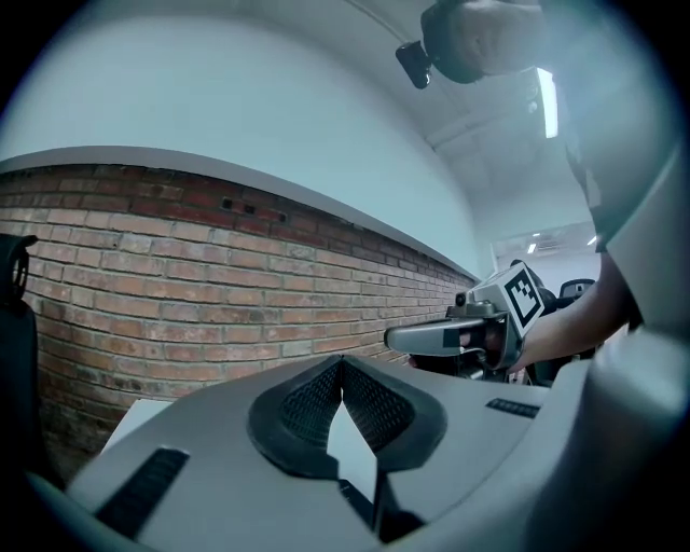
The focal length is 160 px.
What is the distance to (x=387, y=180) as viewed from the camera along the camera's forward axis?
28.62 inches

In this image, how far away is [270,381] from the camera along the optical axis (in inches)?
2.82

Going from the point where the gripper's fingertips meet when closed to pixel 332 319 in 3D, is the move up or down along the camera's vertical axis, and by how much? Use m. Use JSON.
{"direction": "down", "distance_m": 0.114}

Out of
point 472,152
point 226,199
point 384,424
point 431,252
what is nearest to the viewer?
point 384,424

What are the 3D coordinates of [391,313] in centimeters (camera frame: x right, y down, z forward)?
(26.8, 19.7, 86.0)

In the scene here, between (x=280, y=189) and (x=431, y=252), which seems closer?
(x=280, y=189)

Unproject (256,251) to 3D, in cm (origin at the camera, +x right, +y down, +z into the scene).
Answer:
(-27.9, -8.2, 48.0)

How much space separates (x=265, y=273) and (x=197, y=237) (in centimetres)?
23.6

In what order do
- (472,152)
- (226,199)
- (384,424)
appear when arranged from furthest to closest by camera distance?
1. (472,152)
2. (226,199)
3. (384,424)

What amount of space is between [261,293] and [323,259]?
268 millimetres

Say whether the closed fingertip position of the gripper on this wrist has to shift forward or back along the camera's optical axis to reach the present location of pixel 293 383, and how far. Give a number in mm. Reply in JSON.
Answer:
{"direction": "back", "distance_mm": 39}

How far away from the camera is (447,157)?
5.748 feet

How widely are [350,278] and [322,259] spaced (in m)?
0.157

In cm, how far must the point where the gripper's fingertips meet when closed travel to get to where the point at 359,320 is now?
62.4

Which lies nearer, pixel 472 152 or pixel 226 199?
pixel 226 199

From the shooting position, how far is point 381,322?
31.39 inches

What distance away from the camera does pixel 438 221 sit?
3.576 feet

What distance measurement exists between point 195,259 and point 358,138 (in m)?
0.831

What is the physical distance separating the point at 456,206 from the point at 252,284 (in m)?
2.126

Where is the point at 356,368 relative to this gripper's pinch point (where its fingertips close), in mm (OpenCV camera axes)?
(0, 3, -18)

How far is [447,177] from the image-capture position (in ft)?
5.188

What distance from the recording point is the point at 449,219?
128.5 cm

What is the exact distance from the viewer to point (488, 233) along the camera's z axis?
2.119 meters

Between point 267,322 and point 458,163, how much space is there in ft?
9.760

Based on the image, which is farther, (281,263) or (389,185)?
(389,185)

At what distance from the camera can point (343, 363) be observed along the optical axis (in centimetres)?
10.1

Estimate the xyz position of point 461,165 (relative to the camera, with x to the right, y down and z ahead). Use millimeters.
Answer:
(1782, -1684, 1825)
